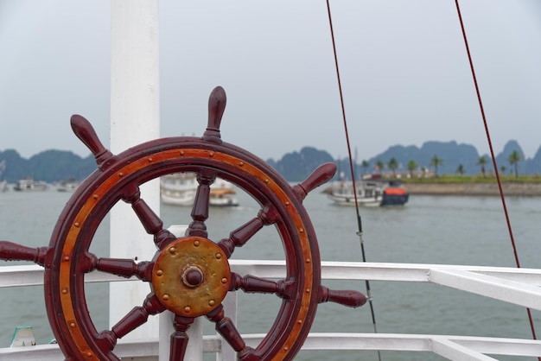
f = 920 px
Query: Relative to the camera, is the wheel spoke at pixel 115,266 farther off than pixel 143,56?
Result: Nope.
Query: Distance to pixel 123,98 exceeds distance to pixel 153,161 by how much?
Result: 0.59 metres.
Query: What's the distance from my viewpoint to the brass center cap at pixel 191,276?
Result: 2.35 metres.
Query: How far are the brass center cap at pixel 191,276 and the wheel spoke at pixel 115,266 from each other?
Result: 0.22 metres.
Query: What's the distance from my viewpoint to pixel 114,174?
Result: 2.37 metres.
